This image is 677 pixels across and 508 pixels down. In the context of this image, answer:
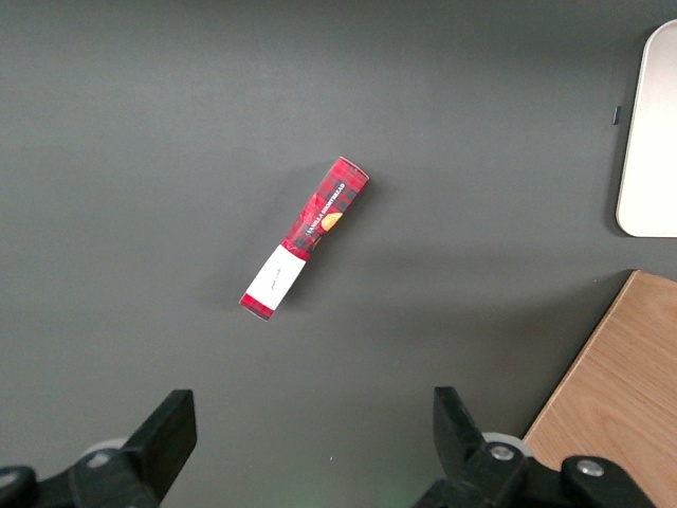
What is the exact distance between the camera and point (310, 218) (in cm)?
47.5

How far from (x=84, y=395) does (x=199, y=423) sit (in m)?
0.176

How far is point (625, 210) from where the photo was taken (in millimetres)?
552

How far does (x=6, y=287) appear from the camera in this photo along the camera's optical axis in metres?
0.537

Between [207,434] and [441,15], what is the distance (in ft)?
2.211

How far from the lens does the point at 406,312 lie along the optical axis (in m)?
0.587

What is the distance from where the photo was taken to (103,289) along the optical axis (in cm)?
57.2

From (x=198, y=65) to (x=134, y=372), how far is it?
1.440ft

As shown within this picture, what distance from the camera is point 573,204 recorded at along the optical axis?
555mm

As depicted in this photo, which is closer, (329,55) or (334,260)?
(329,55)

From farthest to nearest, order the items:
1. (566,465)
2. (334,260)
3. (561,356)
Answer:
(561,356) > (334,260) > (566,465)

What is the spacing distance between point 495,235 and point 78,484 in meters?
0.550

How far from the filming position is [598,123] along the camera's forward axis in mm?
527

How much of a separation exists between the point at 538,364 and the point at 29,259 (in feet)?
2.447

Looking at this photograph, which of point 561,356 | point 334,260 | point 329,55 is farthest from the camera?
point 561,356

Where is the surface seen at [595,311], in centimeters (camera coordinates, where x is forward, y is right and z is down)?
(59.2, 36.8, 7.6)

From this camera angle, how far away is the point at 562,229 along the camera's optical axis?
1.846 feet

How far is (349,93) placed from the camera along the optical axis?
51.4 centimetres

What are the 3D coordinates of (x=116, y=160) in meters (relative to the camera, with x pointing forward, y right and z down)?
(0.532, -0.293, -0.129)

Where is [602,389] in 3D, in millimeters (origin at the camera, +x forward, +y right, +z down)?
(538, 345, 172)

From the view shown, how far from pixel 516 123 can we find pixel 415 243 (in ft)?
0.661

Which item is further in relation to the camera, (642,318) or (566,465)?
(642,318)

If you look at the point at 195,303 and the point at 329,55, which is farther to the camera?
the point at 195,303
